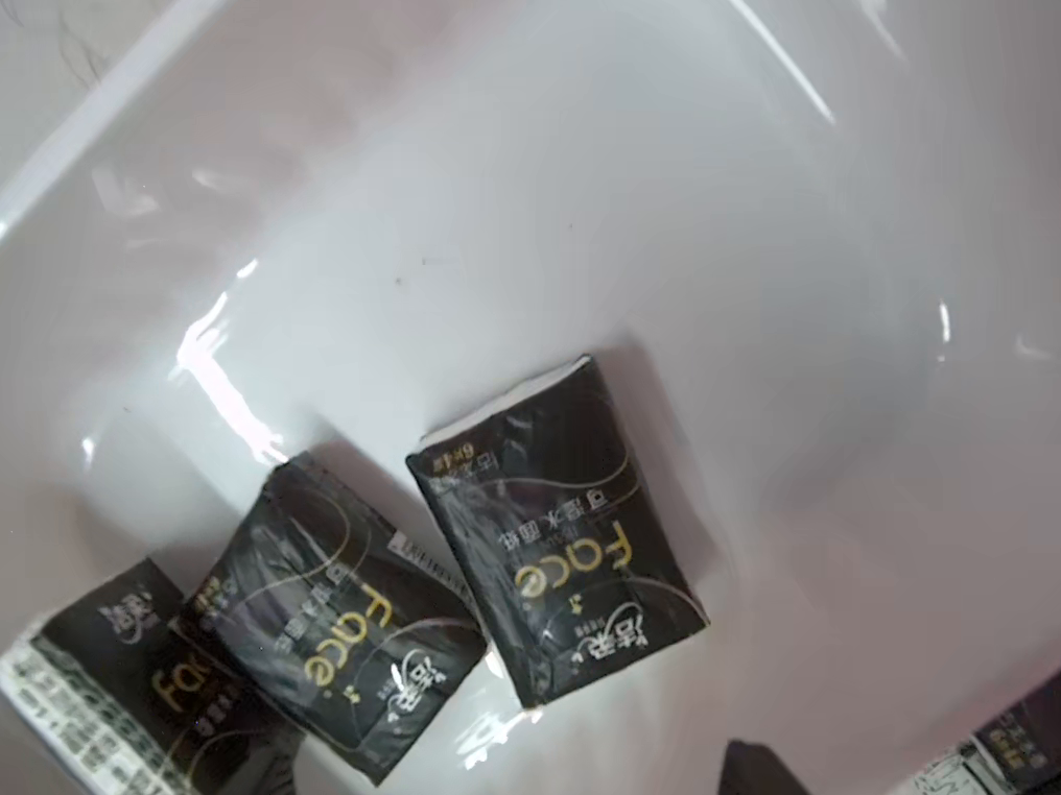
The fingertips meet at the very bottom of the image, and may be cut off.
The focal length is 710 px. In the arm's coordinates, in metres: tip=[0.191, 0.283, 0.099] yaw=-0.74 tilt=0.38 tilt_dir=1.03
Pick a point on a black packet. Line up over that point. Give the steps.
Black packet: at (529, 478)
Going straight down, the gripper lands at: (536, 603)
Error right in the image ≈ -0.002 m
Error up in the image ≈ 0.027 m
Image right, in the arm's axes = (cos(yaw), sin(yaw)) = (cos(-0.74), sin(-0.74)) = (0.738, -0.674)
Image up, in the arm's axes = (-sin(yaw), cos(yaw)) = (0.674, 0.738)
Move = error right × image right + error up × image up = -0.002 × (0.738, -0.674) + 0.027 × (0.674, 0.738) = (0.017, 0.021) m
Target = tip + move = (0.191, 0.283) + (0.017, 0.021) = (0.208, 0.304) m
Length of the move = √(0.017² + 0.021²) = 0.027 m
Lined up before the move (within 0.02 m)? 0.027 ≥ 0.02, so no
